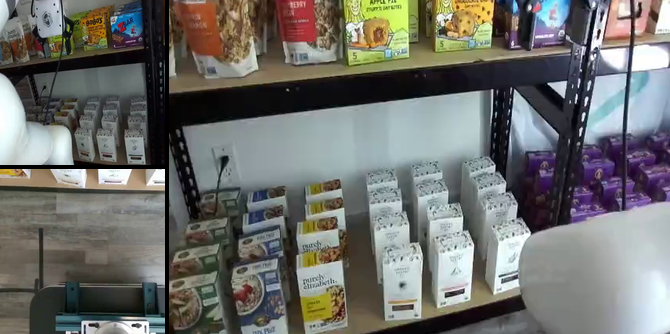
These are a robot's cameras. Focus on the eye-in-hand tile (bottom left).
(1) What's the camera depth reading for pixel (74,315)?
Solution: about 60.6cm
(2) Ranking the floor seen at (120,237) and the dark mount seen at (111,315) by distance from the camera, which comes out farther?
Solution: the floor
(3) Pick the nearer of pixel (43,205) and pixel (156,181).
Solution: pixel (156,181)
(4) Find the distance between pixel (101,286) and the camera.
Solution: about 66.5cm
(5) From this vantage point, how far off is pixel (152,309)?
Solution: about 61.1cm
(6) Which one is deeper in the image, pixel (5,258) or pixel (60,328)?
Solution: pixel (5,258)
